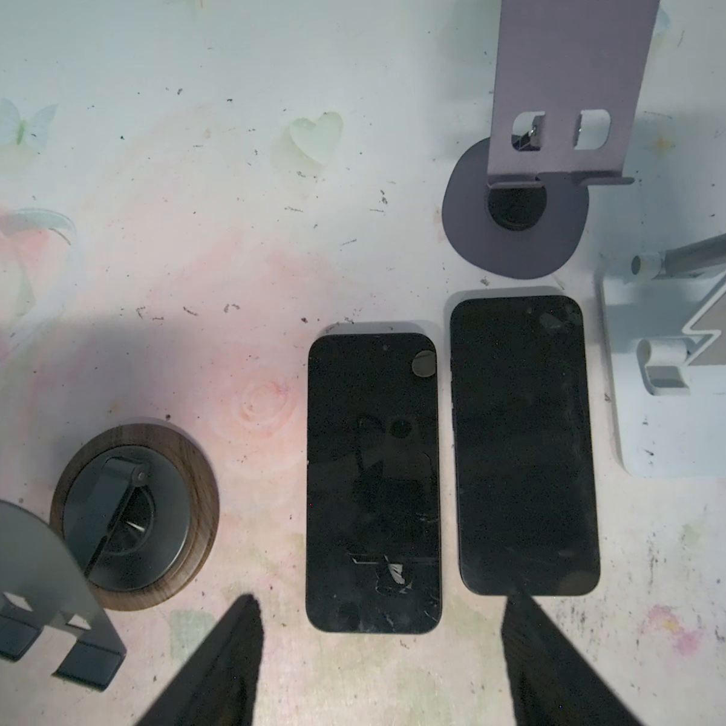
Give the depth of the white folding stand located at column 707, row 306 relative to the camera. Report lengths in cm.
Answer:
15.5 centimeters
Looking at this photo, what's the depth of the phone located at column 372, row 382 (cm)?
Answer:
23.0 centimeters
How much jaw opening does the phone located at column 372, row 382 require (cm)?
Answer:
7.2 centimeters
